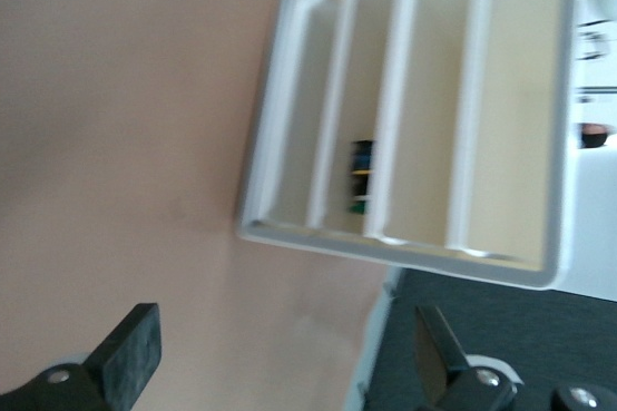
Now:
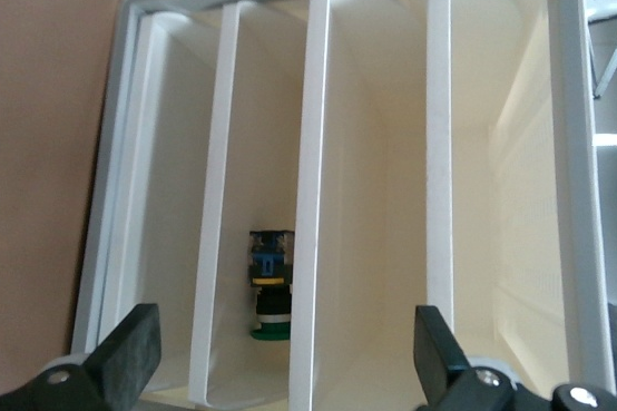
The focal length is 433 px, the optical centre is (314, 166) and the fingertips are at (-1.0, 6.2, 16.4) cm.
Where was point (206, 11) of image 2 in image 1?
out of view
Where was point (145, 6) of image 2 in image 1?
out of view
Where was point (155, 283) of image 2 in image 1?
[289, 171]
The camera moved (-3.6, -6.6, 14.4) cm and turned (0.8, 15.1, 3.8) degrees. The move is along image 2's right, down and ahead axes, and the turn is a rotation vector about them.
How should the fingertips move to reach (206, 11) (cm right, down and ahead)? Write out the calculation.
Match in image 1: out of view, so can't triangulate
Estimated depth ~ 30.6 cm
Right of the camera = (x - centre x) * depth / focal length = (206 - 314) * 30.6 / 433 = -7.6 cm
Down from the camera = (y - centre y) * depth / focal length = (11 - 166) * 30.6 / 433 = -11.0 cm
From the fingertips = (right, down, depth) - fingertips = (-7.6, -11.0, 30.6) - (-1.0, 6.2, 16.4) = (-6.6, -17.2, 14.2) cm
Between the fingers? no
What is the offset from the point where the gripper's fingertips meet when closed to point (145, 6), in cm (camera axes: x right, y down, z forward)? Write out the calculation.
Match in image 1: out of view, so can't triangulate
Estimated depth ~ 30.4 cm
Right of the camera ~ -12.0 cm
Down from the camera ~ -11.3 cm
From the fingertips = (right, down, depth) - fingertips = (-12.0, -11.3, 30.4) - (-1.0, 6.2, 16.4) = (-11.0, -17.5, 14.0) cm
Between the fingers? no
